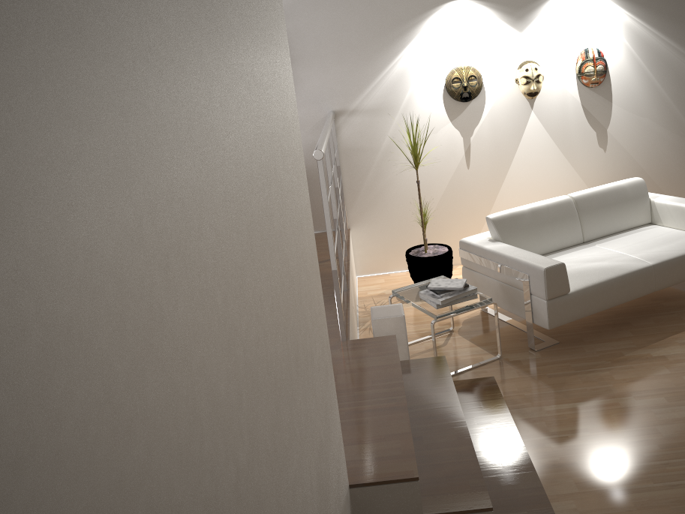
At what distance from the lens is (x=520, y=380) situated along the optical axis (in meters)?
3.91

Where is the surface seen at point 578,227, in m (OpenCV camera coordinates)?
(1.71, -0.21, 4.77)

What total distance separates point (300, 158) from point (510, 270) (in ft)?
8.32

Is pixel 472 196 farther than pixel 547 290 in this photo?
Yes

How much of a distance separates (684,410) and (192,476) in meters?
3.38

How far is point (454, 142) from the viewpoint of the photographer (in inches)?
220

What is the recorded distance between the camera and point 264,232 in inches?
47.0

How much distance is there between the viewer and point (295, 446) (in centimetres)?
131

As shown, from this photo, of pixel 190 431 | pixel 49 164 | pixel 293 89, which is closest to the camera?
pixel 49 164

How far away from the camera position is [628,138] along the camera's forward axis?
5547 mm

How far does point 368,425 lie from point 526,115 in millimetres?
3586

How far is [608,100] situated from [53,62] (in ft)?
18.8

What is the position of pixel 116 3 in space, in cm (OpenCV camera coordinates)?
(-19, -22, 54)

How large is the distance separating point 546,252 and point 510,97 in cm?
152

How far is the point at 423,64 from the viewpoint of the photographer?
538 centimetres

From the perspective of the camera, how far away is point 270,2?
1.65m

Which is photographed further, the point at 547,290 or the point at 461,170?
the point at 461,170

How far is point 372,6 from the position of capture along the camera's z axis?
5.24 m

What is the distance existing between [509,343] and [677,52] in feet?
9.86

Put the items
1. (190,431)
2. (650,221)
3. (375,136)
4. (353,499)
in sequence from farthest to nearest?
(375,136) → (650,221) → (353,499) → (190,431)

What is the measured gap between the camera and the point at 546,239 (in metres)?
4.67

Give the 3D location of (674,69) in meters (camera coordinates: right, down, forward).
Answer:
(2.81, -1.57, 5.37)

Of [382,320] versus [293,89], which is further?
[382,320]
